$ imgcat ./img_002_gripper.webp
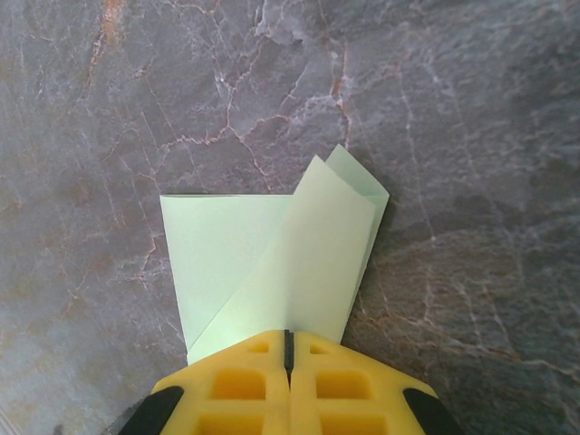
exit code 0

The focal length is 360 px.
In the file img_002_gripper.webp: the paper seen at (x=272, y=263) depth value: 0.09 m.
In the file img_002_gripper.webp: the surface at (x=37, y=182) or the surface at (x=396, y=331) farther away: The surface at (x=37, y=182).
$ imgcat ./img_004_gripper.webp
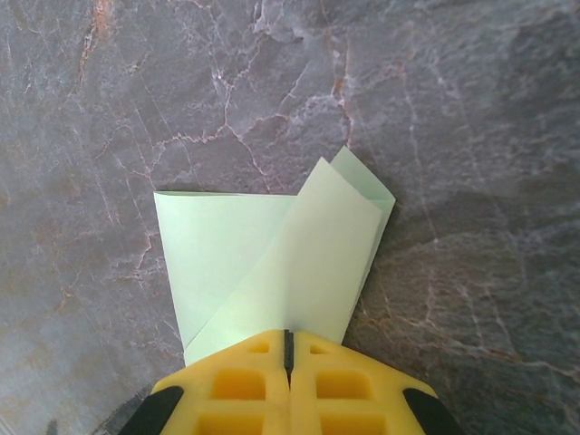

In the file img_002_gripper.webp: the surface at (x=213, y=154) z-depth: 0.10 m.
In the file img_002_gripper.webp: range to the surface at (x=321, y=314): 0.08 m.
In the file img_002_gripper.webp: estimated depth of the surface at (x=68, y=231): 0.17 m.
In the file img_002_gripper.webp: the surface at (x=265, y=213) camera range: 0.09 m.
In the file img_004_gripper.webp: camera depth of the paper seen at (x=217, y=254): 0.10 m.
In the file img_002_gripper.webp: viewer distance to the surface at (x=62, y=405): 0.27 m.
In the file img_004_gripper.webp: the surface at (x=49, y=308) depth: 0.21 m.
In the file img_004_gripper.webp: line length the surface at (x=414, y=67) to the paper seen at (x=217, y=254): 0.07 m.
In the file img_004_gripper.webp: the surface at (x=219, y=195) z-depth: 0.10 m.
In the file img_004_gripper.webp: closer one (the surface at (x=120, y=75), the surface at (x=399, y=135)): The surface at (x=399, y=135).
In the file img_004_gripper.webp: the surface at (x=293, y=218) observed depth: 0.08 m.
